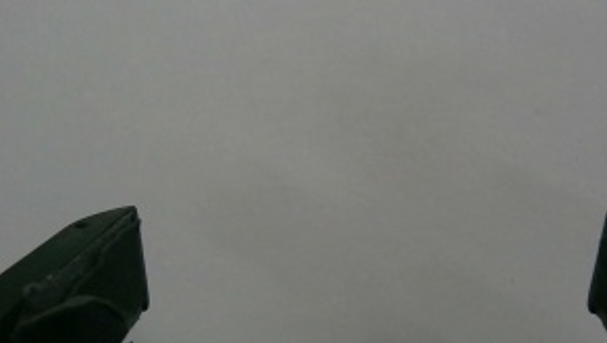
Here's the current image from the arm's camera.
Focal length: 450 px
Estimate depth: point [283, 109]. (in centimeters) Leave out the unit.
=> 22
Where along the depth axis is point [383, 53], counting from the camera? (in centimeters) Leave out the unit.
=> 22
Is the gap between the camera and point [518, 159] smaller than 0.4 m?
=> Yes.
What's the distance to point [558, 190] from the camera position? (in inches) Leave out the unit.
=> 7
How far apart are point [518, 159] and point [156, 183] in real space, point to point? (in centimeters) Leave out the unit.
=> 16
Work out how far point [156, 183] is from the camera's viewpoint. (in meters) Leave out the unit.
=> 0.21
